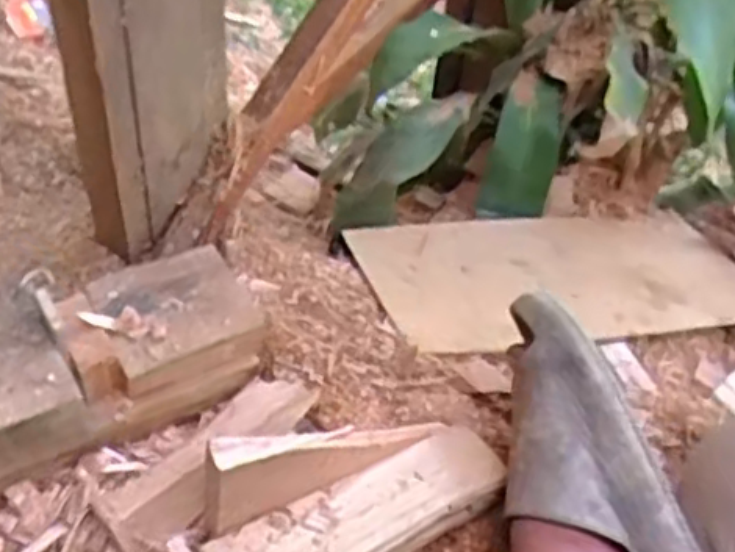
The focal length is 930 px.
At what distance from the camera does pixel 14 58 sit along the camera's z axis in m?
1.098

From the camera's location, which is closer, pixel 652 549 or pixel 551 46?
pixel 652 549

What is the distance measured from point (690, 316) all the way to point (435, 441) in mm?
347

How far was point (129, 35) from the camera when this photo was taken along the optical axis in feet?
1.956

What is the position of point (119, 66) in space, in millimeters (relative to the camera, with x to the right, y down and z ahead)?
(-164, -138, 608)

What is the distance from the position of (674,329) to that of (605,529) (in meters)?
0.339

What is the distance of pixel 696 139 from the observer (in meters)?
1.192

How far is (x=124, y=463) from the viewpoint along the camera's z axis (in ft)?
2.091

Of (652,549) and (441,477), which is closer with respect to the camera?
(652,549)

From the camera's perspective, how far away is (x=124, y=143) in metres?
0.659

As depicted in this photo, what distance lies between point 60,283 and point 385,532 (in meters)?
0.329

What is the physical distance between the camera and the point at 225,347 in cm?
65.6

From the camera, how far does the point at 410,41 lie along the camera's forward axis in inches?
38.50

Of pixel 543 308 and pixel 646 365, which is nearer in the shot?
pixel 543 308

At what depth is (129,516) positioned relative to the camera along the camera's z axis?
1.941 ft

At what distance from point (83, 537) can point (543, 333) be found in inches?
13.23

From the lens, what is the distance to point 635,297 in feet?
2.899

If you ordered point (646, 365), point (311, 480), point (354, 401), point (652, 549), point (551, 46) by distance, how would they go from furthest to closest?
point (551, 46) → point (646, 365) → point (354, 401) → point (311, 480) → point (652, 549)

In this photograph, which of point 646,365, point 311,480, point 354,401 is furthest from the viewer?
point 646,365

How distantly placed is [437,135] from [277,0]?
138.2 centimetres

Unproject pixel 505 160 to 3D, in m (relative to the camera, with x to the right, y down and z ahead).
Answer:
(0.155, -0.129, 1.043)

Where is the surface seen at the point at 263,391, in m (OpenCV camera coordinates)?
(-0.074, 0.083, 0.659)

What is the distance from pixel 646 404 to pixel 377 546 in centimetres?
29.5
